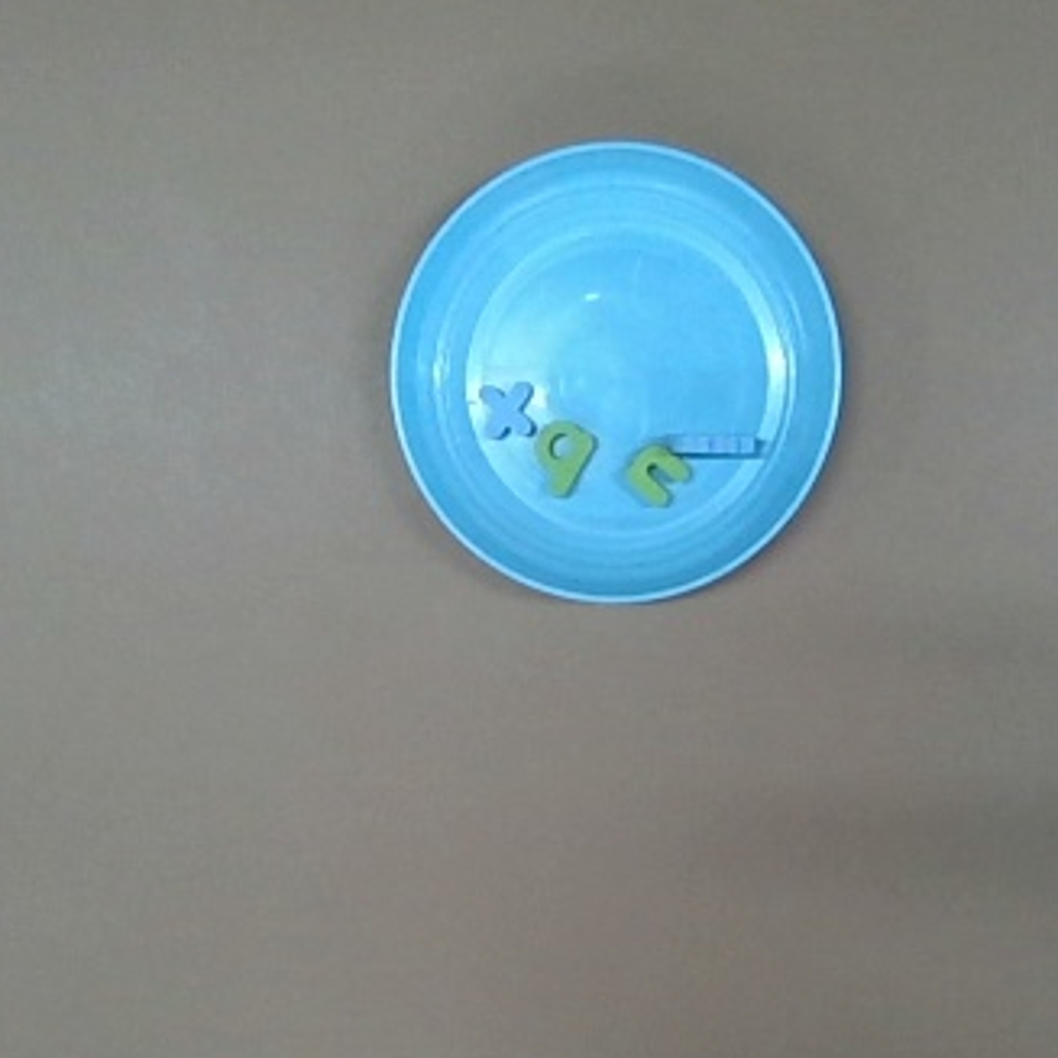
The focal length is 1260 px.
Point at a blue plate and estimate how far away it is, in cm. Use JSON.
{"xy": [613, 270], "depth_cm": 56.6}
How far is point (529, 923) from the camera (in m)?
0.623
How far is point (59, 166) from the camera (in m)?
0.570
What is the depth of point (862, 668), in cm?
59.7
